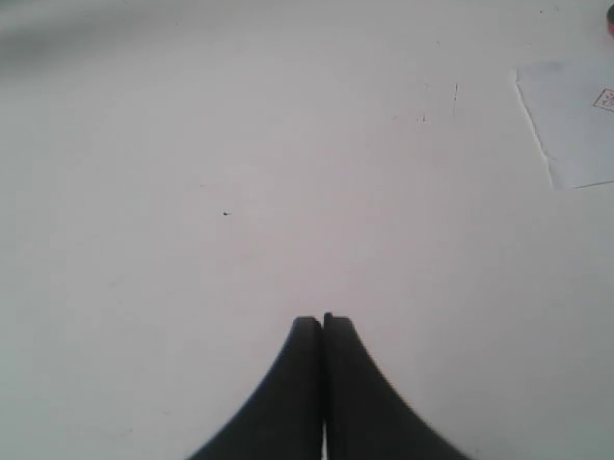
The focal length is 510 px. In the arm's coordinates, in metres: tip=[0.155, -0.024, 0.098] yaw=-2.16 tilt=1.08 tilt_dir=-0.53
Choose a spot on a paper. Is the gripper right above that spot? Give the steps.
Paper: pixel (591, 120)
Spot straight below the gripper: below the image
Gap right in the image ~ 0.172 m
Gap up in the image ~ 0.225 m
Image right, in the arm's axes = (cos(yaw), sin(yaw)) = (cos(-2.16), sin(-2.16)) = (-0.556, -0.831)
Image up, in the arm's axes = (-sin(yaw), cos(yaw)) = (0.831, -0.556)
Move = gap right * image right + gap up * image up = 0.172 * (-0.556, -0.831) + 0.225 * (0.831, -0.556) = (0.091, -0.268) m
Target = tip + move = (0.155, -0.024) + (0.091, -0.268) = (0.246, -0.292) m
Distance to move = sqrt(0.091**2 + (-0.268)**2) = 0.283 m
Lined up (within 0.02 m)? 0.283 >= 0.02, so no
